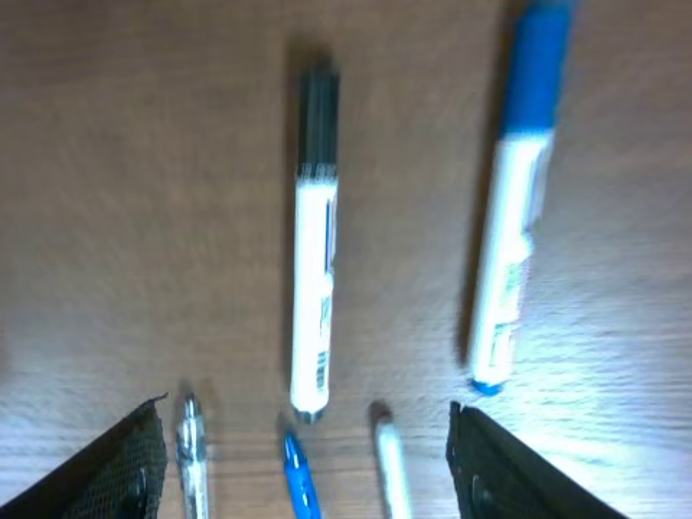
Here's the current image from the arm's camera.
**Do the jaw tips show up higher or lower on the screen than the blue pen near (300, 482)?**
Higher.

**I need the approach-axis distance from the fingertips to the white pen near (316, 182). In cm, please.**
9.5 centimeters.

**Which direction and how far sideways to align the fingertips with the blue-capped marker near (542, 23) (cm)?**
Right: 7.7 centimeters.

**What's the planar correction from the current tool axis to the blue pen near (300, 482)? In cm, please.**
Left: 0.5 centimeters / down: 11.7 centimeters.

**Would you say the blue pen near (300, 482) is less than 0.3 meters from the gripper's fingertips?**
Yep.

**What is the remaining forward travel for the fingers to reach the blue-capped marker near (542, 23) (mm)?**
102 millimeters.

